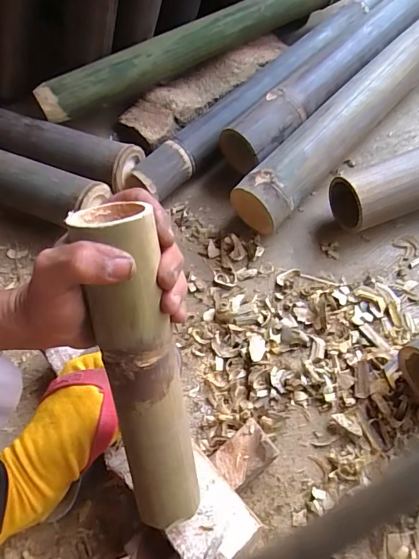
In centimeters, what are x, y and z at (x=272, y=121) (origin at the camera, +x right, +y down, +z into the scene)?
(8.9, -22.1, 55.5)

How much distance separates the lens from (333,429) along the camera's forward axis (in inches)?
17.34

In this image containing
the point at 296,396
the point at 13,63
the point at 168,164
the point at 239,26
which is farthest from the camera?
the point at 13,63

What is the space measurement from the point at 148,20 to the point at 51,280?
0.666 meters

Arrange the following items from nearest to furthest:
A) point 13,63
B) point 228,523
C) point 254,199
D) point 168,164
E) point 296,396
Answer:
point 228,523 < point 296,396 < point 254,199 < point 168,164 < point 13,63

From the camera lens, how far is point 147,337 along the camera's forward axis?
25.7 centimetres

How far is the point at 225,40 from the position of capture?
64.5cm

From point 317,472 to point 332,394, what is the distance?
0.267 ft

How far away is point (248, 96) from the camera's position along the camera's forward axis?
59.5cm

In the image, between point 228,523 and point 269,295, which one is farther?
point 269,295

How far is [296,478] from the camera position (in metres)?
0.425

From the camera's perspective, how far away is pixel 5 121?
0.629m

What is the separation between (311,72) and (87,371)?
1.695 ft

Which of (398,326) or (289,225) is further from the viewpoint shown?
(289,225)

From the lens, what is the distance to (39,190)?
1.813 ft

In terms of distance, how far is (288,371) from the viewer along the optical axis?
470 millimetres

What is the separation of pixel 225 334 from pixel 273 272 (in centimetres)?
10.6

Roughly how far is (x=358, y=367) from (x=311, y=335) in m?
0.064

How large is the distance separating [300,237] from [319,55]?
0.290 meters

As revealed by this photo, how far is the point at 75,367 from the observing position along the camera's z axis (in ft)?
1.313

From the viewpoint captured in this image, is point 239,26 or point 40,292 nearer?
point 40,292

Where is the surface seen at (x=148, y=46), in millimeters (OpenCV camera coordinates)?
(-95, -365, 623)

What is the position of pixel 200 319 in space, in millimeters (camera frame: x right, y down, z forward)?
(-12, 51, 518)
